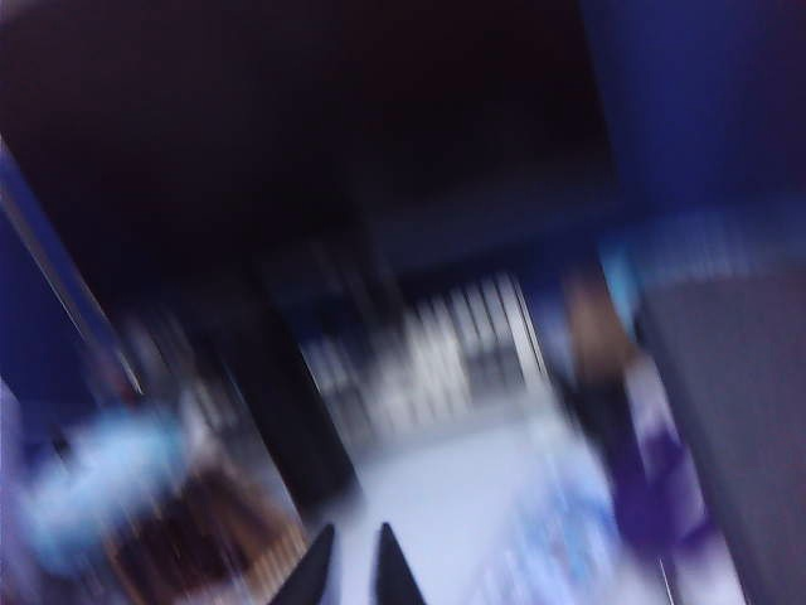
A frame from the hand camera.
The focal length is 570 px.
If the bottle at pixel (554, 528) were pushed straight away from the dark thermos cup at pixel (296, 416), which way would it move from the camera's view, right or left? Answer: Right
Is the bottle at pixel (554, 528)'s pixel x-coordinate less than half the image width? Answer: No
